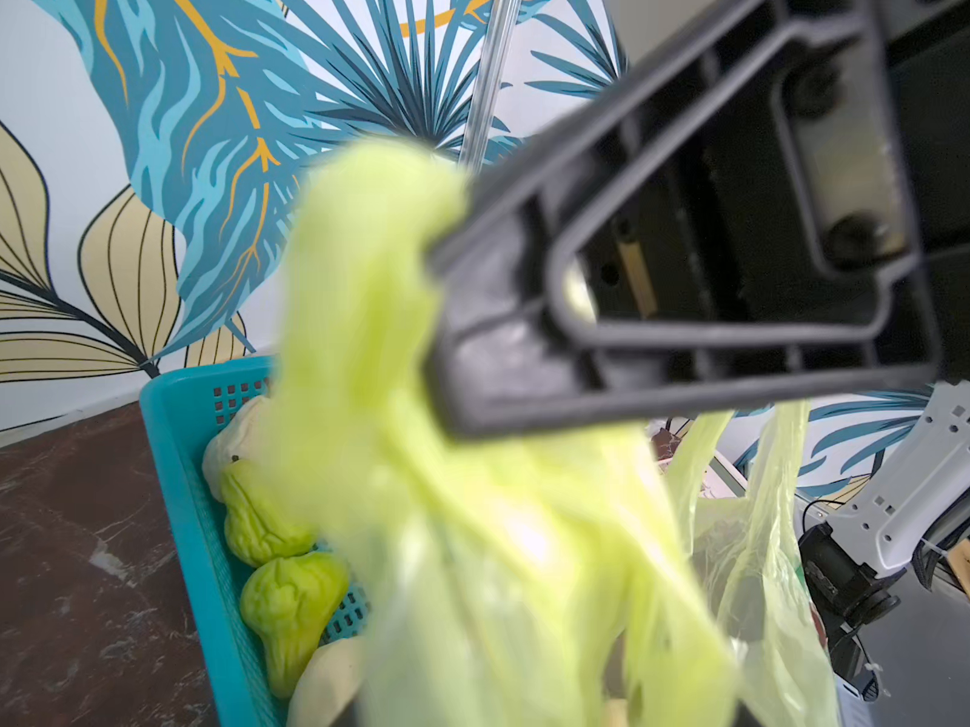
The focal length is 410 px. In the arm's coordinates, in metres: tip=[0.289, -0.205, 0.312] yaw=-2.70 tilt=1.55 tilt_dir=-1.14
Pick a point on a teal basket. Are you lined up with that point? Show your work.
Teal basket: pixel (192, 400)
Where the gripper would land if lowered vertically: below the picture
Error right in the picture ~ -0.256 m
Error up in the picture ~ 0.245 m
Picture right, in the arm's axes = (cos(yaw), sin(yaw)) = (cos(-2.70), sin(-2.70)) = (-0.904, -0.427)
Picture up, in the arm's axes = (-sin(yaw), cos(yaw)) = (0.427, -0.904)
Move = error right * picture right + error up * picture up = -0.256 * (-0.904, -0.427) + 0.245 * (0.427, -0.904) = (0.336, -0.112) m
Target = tip + move = (0.289, -0.205) + (0.336, -0.112) = (0.625, -0.317) m
Distance to move = sqrt(0.336**2 + (-0.112)**2) = 0.354 m
Lined up (within 0.02 m)? 0.354 >= 0.02, so no
